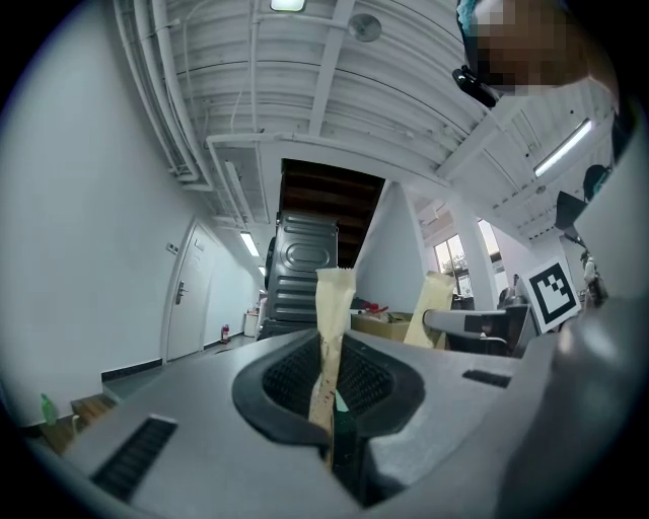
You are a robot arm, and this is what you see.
depth at the point at 285,248: 1.09 m
the point at 182,258 distance from viewpoint: 1.64 m
measured distance the point at 285,248 to the point at 182,258: 1.74 m
the point at 265,154 range from camera: 1.33 m
camera range to the point at 309,265: 1.09 m
